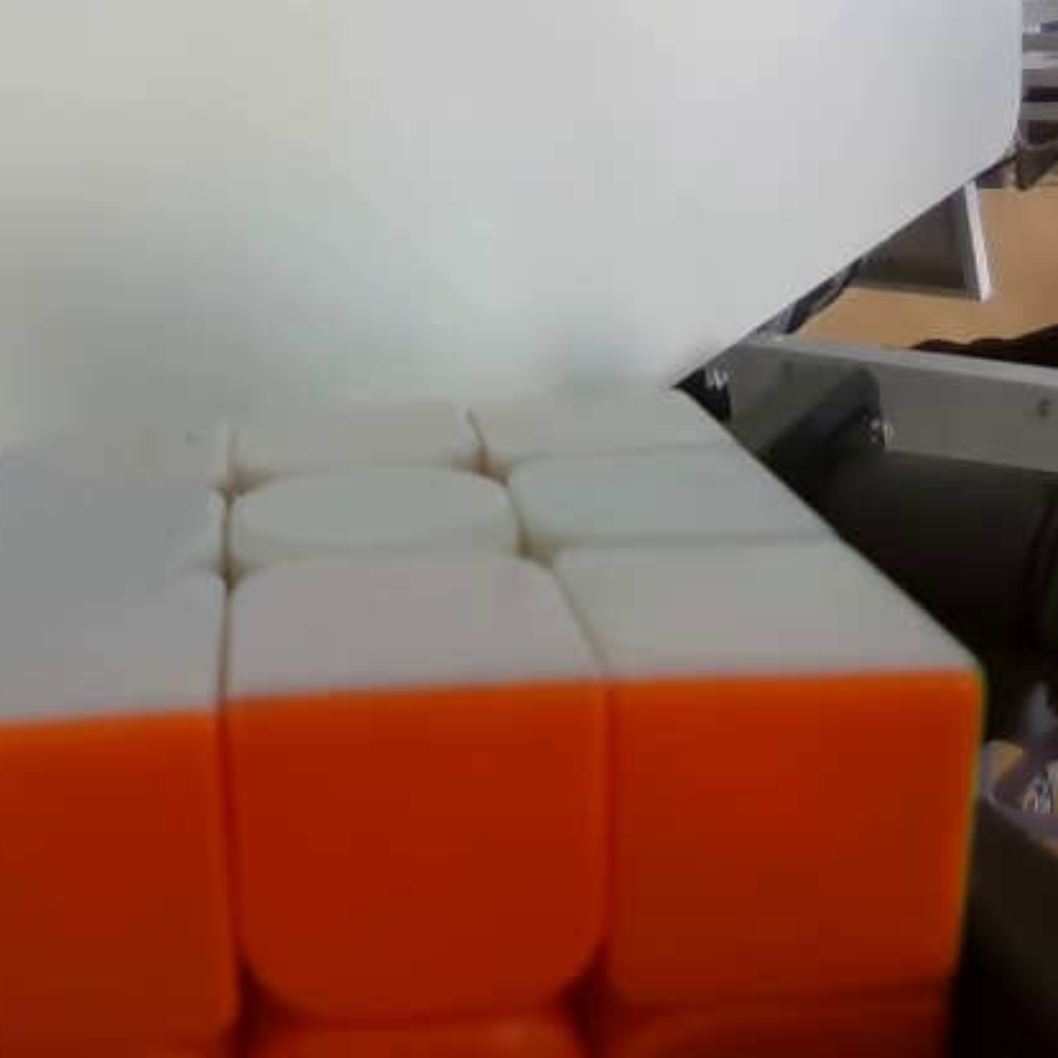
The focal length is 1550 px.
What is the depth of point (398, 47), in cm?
45.1
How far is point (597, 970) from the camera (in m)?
0.076
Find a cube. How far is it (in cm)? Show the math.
Pixel: (416, 702)
Opposite edges: (230, 796), (602, 782)
Size in the image = √((602 − 230)² + (796 − 782)²) = 372 px
Physical size ≈ 1.7 cm
Distance from the camera = focal length × physical size ÷ size in the image = 1550 × 1.7 ÷ 372 = 7.1 cm
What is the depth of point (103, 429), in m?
0.400
